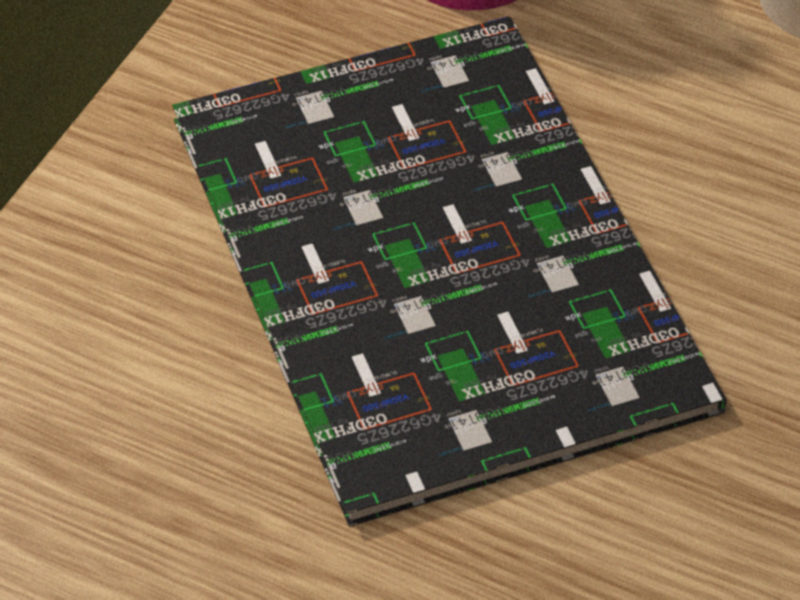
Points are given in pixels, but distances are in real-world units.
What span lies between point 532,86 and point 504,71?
14 millimetres

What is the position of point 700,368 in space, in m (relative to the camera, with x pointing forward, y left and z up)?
(0.974, -0.111, -0.025)

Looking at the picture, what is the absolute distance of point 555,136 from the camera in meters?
1.050

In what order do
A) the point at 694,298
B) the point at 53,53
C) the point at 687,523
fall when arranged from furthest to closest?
the point at 53,53 → the point at 694,298 → the point at 687,523

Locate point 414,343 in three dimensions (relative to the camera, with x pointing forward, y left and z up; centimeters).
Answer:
(98.3, -0.5, -1.6)

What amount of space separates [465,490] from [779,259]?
6.50 inches

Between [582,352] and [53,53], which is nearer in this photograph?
[582,352]

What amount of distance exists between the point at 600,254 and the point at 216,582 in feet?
0.661

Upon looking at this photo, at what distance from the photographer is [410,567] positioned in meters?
0.929

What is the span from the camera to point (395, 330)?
987mm

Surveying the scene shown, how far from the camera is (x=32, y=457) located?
0.962m

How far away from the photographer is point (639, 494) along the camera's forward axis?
94.9 centimetres

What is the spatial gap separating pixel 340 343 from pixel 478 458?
7.4 cm

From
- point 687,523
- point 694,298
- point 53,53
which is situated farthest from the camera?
point 53,53

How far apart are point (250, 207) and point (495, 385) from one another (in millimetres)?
129

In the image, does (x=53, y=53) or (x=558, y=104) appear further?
(x=53, y=53)

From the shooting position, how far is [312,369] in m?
0.975

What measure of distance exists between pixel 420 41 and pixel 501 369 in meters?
0.175

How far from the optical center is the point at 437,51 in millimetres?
1082

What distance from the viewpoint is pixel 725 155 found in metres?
1.056

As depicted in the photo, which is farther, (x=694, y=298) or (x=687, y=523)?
(x=694, y=298)

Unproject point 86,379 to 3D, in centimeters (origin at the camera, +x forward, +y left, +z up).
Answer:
(98.5, 11.7, -3.0)

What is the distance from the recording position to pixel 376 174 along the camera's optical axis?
103.8 cm
